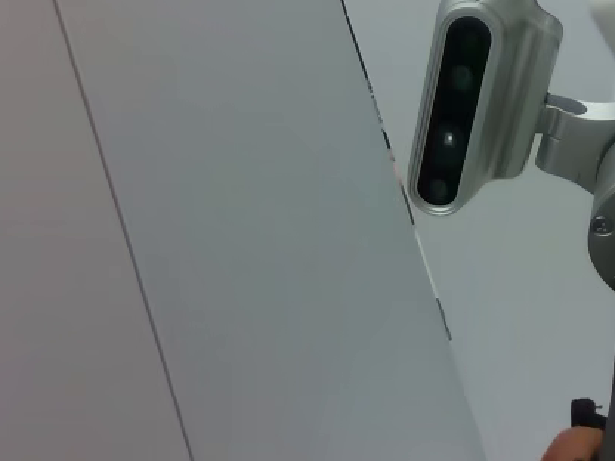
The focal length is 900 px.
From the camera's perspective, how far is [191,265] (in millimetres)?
616

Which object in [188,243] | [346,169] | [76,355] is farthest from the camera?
[346,169]

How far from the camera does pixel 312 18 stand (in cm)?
88.4

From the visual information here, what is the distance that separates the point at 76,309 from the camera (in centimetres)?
52.1

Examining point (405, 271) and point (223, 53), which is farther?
point (405, 271)

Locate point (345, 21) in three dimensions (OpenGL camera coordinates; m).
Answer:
(0.040, 0.222, -0.943)

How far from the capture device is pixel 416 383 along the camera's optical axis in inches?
32.76

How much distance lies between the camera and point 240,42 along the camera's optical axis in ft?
2.476

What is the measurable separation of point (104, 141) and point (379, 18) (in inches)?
16.91

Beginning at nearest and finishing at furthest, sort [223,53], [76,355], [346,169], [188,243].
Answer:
[76,355], [188,243], [223,53], [346,169]

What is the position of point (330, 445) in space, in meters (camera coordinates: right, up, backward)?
(0.018, -0.162, -0.689)

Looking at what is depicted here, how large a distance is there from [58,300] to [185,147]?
17.6 cm

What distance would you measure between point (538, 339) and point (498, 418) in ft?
0.307

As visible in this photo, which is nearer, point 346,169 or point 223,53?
point 223,53

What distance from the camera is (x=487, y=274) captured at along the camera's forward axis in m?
0.897

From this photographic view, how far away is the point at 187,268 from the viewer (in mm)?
611

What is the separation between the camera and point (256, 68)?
76.4 centimetres

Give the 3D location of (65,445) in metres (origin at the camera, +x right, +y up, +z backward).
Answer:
(-0.125, -0.112, -0.487)

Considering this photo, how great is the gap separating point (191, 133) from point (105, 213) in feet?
0.398

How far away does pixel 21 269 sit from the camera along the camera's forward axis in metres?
0.498

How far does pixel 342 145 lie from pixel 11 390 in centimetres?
45.3

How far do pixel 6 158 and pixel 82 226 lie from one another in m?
0.059

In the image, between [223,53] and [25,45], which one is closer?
[25,45]
